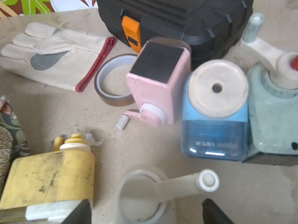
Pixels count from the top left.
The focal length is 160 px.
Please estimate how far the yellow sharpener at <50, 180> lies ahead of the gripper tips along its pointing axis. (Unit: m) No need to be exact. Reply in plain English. In the pointing direction, the distance still to close between the jaws and the yellow sharpener at <50, 180> is 0.05 m.
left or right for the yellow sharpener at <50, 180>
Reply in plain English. Measured against the claw, the yellow sharpener at <50, 180> lies left.
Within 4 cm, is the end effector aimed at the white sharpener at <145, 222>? Yes
